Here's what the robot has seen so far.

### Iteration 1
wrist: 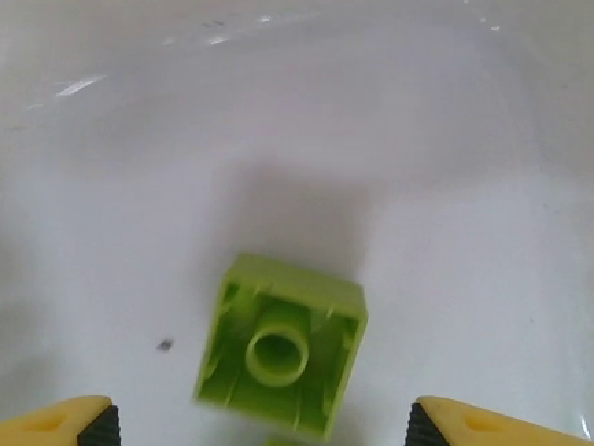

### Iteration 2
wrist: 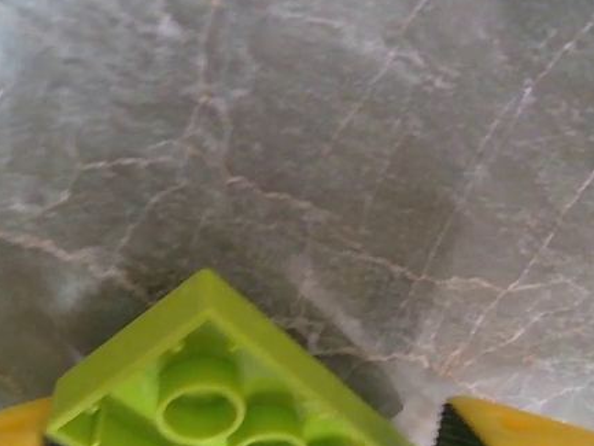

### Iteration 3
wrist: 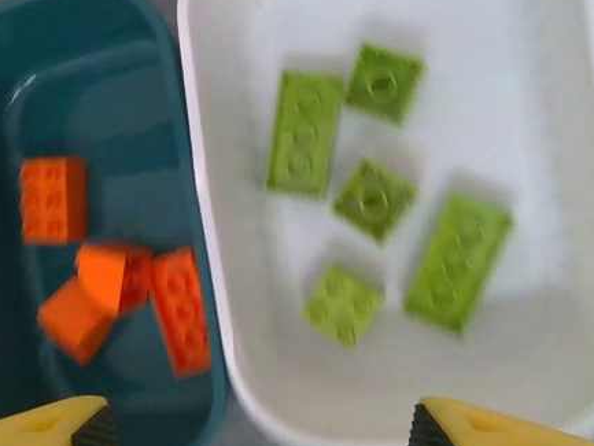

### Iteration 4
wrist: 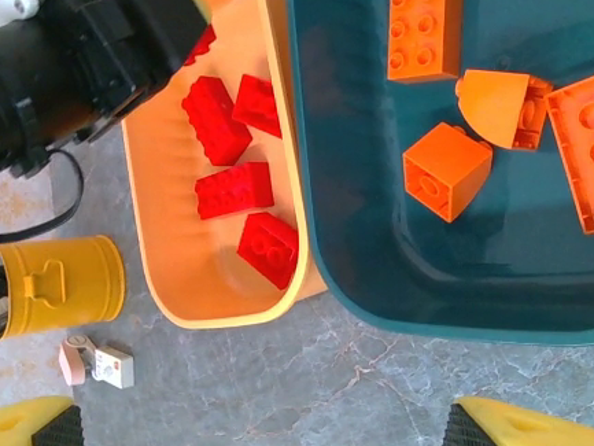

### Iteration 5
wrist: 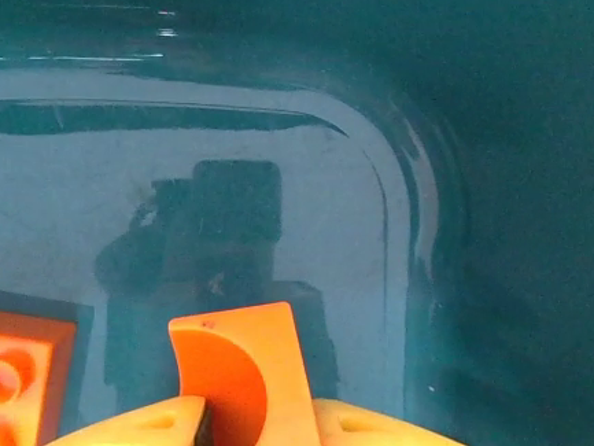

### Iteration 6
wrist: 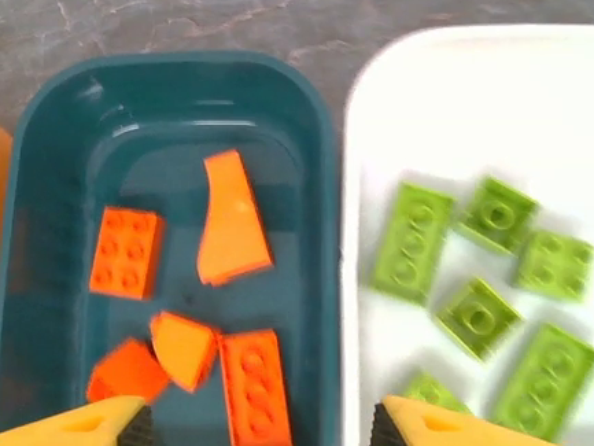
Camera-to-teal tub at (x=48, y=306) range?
I'd say 28.7 centimeters.

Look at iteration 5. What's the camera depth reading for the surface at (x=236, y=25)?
10.6 centimeters.

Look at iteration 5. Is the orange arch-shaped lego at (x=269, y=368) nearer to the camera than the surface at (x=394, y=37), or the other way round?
The orange arch-shaped lego at (x=269, y=368) is nearer.

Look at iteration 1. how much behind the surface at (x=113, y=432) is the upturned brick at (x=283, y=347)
Roughly 3.3 centimeters.

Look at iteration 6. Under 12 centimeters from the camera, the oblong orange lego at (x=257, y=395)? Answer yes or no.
No.

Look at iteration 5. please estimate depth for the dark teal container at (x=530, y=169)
It's 10.3 centimeters away.

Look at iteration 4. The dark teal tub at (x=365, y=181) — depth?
Close to 29.7 centimeters.

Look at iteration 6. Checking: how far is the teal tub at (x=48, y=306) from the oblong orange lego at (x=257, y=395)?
12.5 centimeters

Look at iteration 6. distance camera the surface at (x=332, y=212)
Estimated at 25.0 centimeters.

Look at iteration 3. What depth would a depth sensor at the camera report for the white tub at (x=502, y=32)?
26.0 centimeters from the camera.

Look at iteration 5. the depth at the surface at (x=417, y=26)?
Close to 9.5 centimeters.

